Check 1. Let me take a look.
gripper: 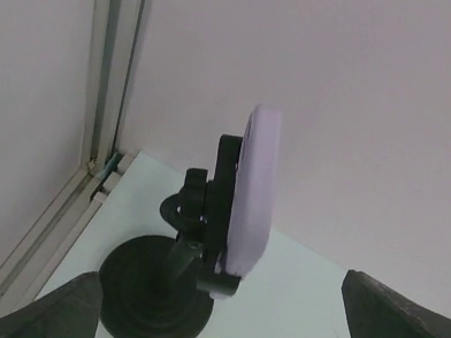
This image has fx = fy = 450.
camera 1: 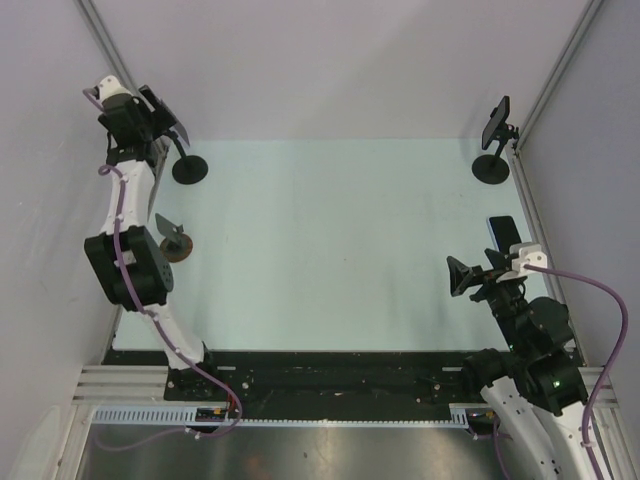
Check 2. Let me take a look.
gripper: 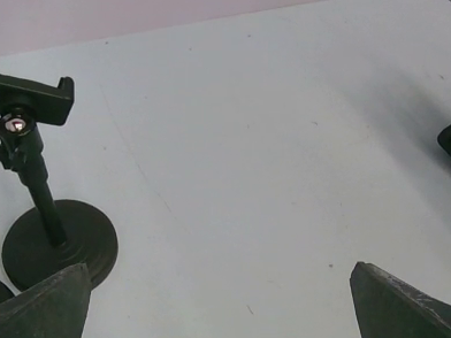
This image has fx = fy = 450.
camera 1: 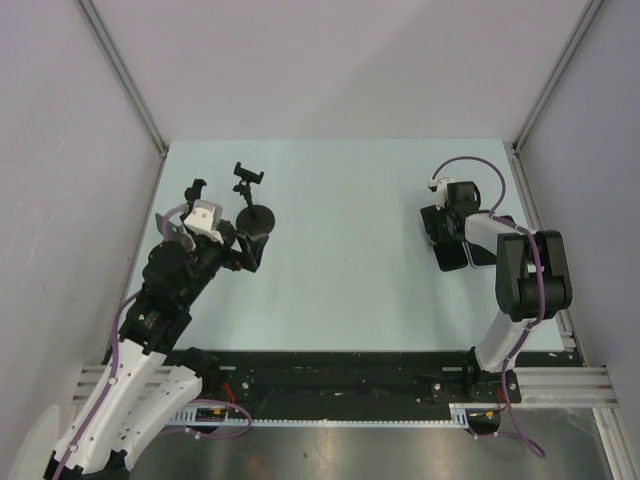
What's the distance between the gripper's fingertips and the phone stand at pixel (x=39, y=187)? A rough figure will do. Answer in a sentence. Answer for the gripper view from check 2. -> Distance is 27 centimeters.
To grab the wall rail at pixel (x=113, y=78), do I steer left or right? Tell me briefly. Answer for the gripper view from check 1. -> Looks like left.
